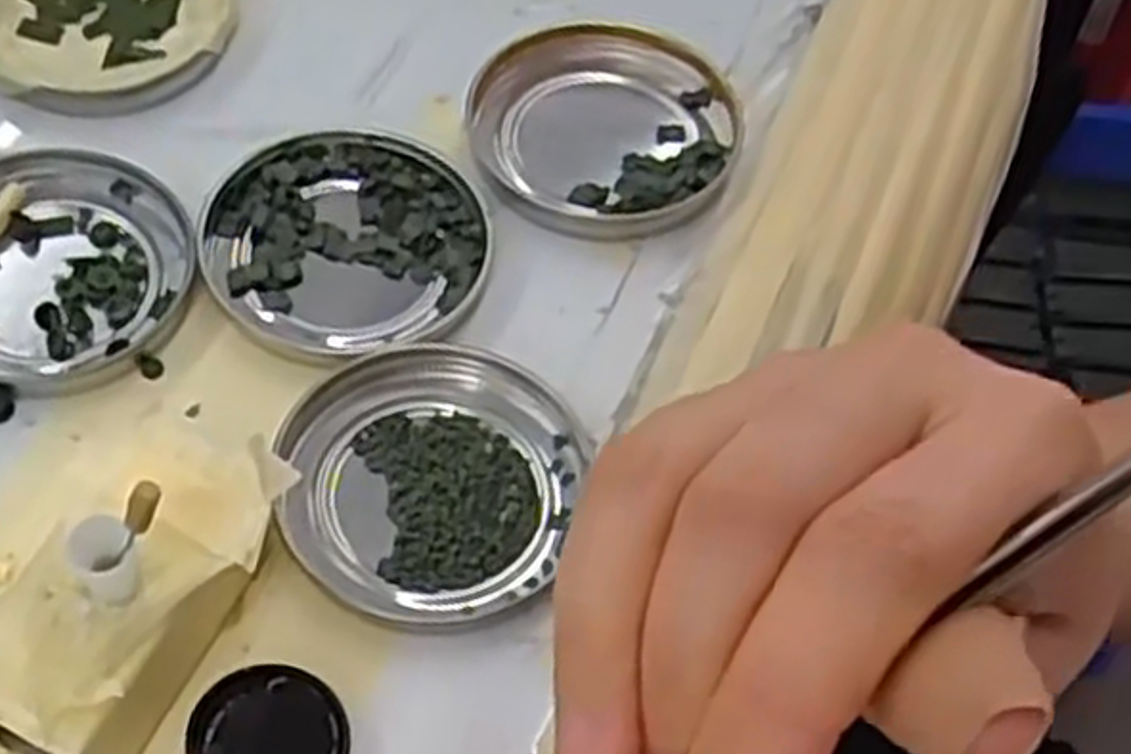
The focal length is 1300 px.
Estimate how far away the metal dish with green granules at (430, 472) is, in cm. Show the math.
Edge pixels: (274, 462), (590, 462)
True size ≈ 7.9 cm
Size in the image = 590 - 274 = 316 px
Depth = focal length · true size / size in the image = 1300 · 7.9 / 316 = 32.5 cm
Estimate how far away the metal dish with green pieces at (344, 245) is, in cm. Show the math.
Edge pixels: (199, 249), (490, 249)
True size ≈ 8.1 cm
Size in the image = 490 - 199 = 291 px
Depth = focal length · true size / size in the image = 1300 · 8.1 / 291 = 36.2 cm
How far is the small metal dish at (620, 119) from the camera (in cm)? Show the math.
Edge pixels: (463, 128), (743, 128)
True size ≈ 8.3 cm
Size in the image = 743 - 463 = 280 px
Depth = focal length · true size / size in the image = 1300 · 8.3 / 280 = 38.5 cm
